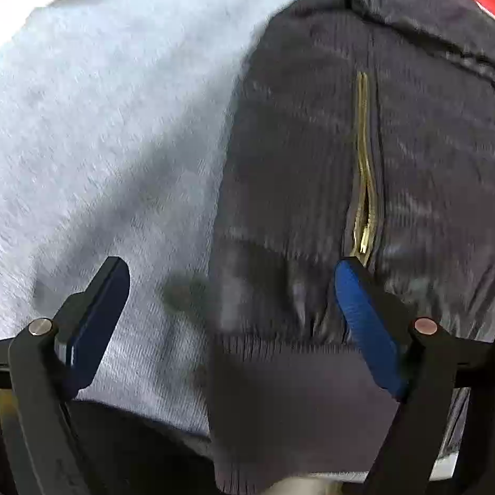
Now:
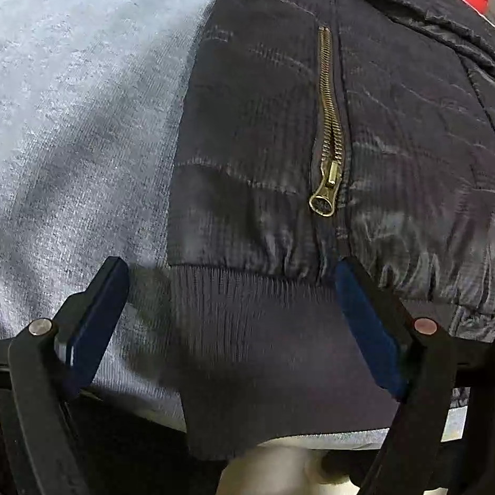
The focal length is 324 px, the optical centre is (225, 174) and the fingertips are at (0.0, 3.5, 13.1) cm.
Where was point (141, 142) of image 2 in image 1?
[181, 207]
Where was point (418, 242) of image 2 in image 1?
[441, 304]
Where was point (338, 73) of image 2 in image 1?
[375, 126]
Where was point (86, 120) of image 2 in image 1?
[127, 184]
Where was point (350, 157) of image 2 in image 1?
[382, 221]
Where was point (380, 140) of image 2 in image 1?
[412, 200]
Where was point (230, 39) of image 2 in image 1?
[268, 97]
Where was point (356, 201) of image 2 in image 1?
[386, 267]
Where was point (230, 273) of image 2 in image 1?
[262, 341]
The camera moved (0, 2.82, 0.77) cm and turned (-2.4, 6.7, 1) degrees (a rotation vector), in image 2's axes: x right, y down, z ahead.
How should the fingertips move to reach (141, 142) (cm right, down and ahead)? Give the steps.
Match in image 1: (181, 207)
Lens distortion: small
With the camera's turn undone = (181, 207) rotated by (2.4, -6.7, -1) degrees = (142, 195)
Parallax in y = 195 − 142 = 53 px
Pixels from centre = 195 − 174 = 21 px
Depth = (focal length × move down − pixels from centre × move ahead) / parallax = (324 × 2.82 − 21 × 0.77) / 53 = (913.68 − 16.17) / 53 = 897.51 / 53 = 16.9 cm
Right of the camera = (x − centre x) × depth / focal length = (141 − 225) × 16.9 / 324 = -4.4 cm
Down from the camera = (y − centre y) × depth / focal length = (142 − 174) × 16.9 / 324 = -1.7 cm
From the fingertips = (right, down, depth) − fingertips = (-4.4, -1.7, 16.9) − (0.0, 3.5, 13.1) = (-4.4, -5.2, 3.8) cm
If I closed now, would that point be between the fingertips? no
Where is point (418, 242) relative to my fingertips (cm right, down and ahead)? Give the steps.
Match in image 1: (441, 304)
Lens distortion: too large to triangulate
Depth ≈ 14.8 cm
Right of the camera ≈ 10.2 cm
Down from the camera ≈ 3.6 cm
From the fingertips = (right, down, depth) − fingertips = (10.2, 3.6, 14.8) − (0.0, 3.5, 13.1) = (10.2, 0.1, 1.7) cm
If I closed now, would that point be between the fingertips? no
